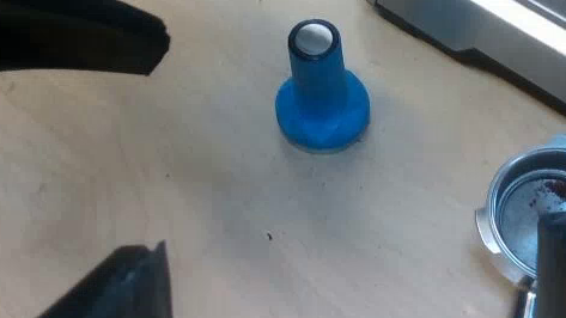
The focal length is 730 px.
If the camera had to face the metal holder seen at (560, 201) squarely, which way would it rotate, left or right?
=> right
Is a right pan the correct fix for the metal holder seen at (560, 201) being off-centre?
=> yes
